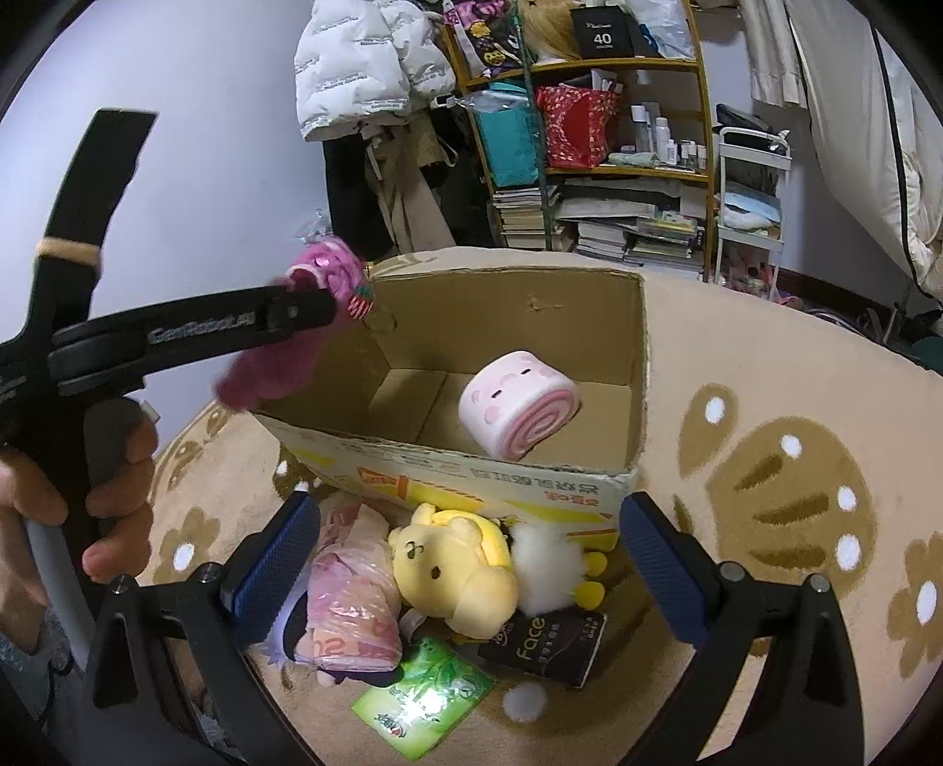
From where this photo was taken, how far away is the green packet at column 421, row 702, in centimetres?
14.4 centimetres.
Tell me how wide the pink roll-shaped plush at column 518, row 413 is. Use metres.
0.075 metres.
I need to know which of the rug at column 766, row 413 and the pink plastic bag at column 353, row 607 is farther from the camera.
The rug.
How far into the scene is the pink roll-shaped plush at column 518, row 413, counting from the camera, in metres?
0.232 metres.
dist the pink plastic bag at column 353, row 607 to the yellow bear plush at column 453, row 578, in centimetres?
5.8 centimetres.
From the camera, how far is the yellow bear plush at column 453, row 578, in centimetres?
15.9 centimetres.
